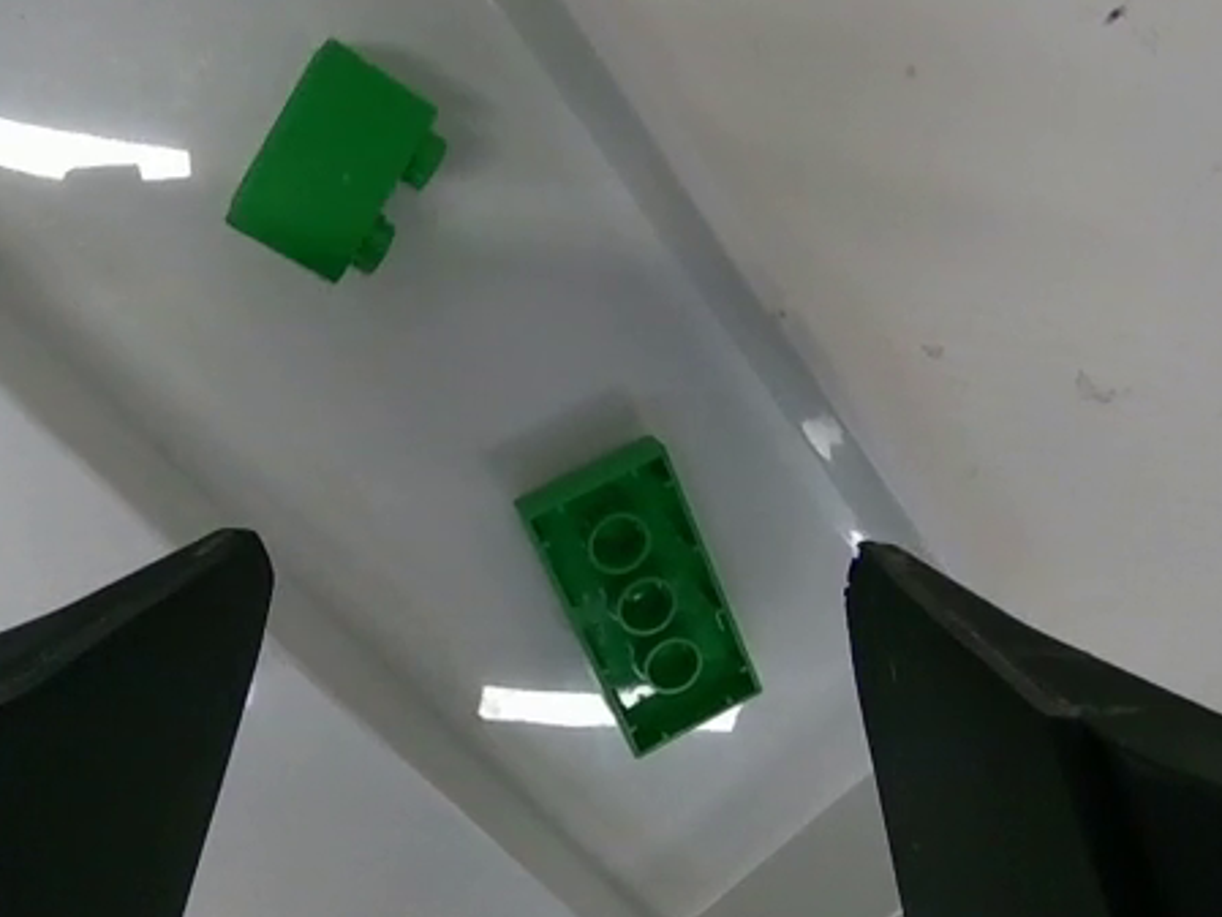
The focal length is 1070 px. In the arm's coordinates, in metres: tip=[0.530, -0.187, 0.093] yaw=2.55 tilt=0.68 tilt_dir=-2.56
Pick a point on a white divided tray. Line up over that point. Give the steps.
White divided tray: at (12, 371)
Spot straight below the gripper: (458, 441)
Gap right in the picture ≈ -0.078 m
Gap up in the picture ≈ 0.019 m
Picture right, in the arm's axes = (cos(yaw), sin(yaw)) = (cos(2.55), sin(2.55)) = (-0.830, 0.558)
Picture up, in the arm's axes = (-sin(yaw), cos(yaw)) = (-0.558, -0.830)
Move = gap right × picture right + gap up × picture up = -0.078 × (-0.830, 0.558) + 0.019 × (-0.558, -0.830) = (0.054, -0.059) m
Target = tip + move = (0.530, -0.187) + (0.054, -0.059) = (0.584, -0.246) m
Length of the move = √(0.054² + (-0.059)²) = 0.080 m
Already lined up (within 0.02 m)? 0.080 ≥ 0.02, so no
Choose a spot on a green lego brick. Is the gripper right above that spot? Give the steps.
Green lego brick: at (624, 553)
Spot straight below the gripper: (458, 441)
Gap right in the picture ≈ 0.031 m
Gap up in the picture ≈ -0.023 m
Picture right, in the arm's axes = (cos(yaw), sin(yaw)) = (cos(2.55), sin(2.55)) = (-0.830, 0.558)
Picture up, in the arm's axes = (-sin(yaw), cos(yaw)) = (-0.558, -0.830)
Move = gap right × picture right + gap up × picture up = 0.031 × (-0.830, 0.558) + (-0.023) × (-0.558, -0.830) = (-0.013, 0.036) m
Target = tip + move = (0.530, -0.187) + (-0.013, 0.036) = (0.517, -0.151) m
Length of the move = √((-0.013)² + 0.036²) = 0.038 m
Lined up (within 0.02 m)? 0.038 ≥ 0.02, so no
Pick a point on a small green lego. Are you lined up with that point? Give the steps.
Small green lego: at (352, 134)
Spot straight below the gripper: (458, 441)
Gap right in the picture ≈ -0.021 m
Gap up in the picture ≈ 0.058 m
Picture right, in the arm's axes = (cos(yaw), sin(yaw)) = (cos(2.55), sin(2.55)) = (-0.830, 0.558)
Picture up, in the arm's axes = (-sin(yaw), cos(yaw)) = (-0.558, -0.830)
Move = gap right × picture right + gap up × picture up = -0.021 × (-0.830, 0.558) + 0.058 × (-0.558, -0.830) = (-0.015, -0.060) m
Target = tip + move = (0.530, -0.187) + (-0.015, -0.060) = (0.515, -0.247) m
Length of the move = √((-0.015)² + (-0.060)²) = 0.062 m
Lined up (within 0.02 m)? 0.062 ≥ 0.02, so no
